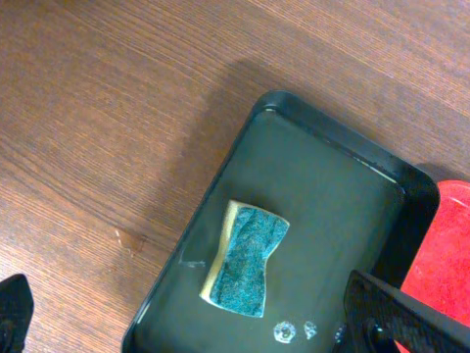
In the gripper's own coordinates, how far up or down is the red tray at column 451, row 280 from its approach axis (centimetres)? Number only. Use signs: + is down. 15.9
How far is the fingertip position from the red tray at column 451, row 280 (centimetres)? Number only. 34.8
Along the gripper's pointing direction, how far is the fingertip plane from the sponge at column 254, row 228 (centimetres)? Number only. 15.9
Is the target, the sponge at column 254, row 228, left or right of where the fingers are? right
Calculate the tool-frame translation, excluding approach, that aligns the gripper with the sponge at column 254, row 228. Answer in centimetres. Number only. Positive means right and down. (5.5, 9.1)
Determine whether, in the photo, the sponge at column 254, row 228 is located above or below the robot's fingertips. above
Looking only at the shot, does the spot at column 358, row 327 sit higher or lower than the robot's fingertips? lower
